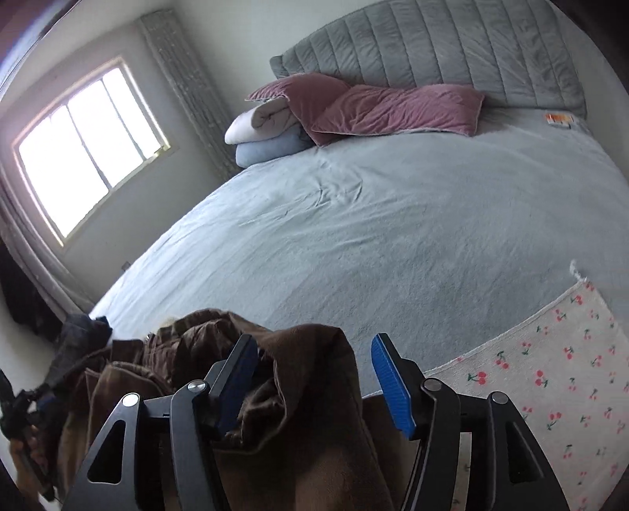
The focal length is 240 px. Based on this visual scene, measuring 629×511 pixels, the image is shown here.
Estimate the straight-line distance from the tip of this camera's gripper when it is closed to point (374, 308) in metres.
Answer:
0.144

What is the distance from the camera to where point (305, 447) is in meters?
0.134

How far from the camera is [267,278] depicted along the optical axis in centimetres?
38.3

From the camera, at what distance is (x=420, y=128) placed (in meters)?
0.625

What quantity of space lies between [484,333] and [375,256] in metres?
0.177

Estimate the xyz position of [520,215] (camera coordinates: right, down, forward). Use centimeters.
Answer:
(29.6, -8.6, 25.0)

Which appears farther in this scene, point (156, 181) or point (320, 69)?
point (156, 181)

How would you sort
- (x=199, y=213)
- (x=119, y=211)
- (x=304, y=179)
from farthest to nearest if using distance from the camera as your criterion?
(x=119, y=211), (x=199, y=213), (x=304, y=179)

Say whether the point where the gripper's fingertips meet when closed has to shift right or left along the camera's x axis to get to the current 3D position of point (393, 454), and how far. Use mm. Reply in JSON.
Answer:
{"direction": "right", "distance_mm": 56}

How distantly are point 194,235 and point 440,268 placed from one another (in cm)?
75.4

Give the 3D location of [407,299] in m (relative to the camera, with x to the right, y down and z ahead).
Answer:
(0.100, 0.026, 0.249)

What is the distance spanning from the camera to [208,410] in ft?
0.212

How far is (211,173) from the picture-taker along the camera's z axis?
2.029 m

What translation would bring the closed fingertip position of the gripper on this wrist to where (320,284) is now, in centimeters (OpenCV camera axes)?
(0.6, -2.3, 19.3)

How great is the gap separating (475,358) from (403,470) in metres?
0.111

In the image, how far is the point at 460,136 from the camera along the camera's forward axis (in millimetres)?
521

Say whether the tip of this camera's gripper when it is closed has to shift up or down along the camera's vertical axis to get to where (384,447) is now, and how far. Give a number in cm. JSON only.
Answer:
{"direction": "down", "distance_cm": 9.2}

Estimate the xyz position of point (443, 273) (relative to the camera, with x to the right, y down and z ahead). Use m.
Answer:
(0.146, -0.002, 0.251)

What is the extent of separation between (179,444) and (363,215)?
410mm

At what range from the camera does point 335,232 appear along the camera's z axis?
403 millimetres

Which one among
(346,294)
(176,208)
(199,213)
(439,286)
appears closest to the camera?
(439,286)

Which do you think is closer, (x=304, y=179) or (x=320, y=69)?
(x=304, y=179)

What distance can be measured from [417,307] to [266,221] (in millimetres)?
418

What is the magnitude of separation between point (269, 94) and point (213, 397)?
123.7 cm

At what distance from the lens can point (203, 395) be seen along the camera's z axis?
0.068m

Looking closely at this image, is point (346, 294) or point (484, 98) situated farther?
point (484, 98)

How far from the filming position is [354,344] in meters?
0.236
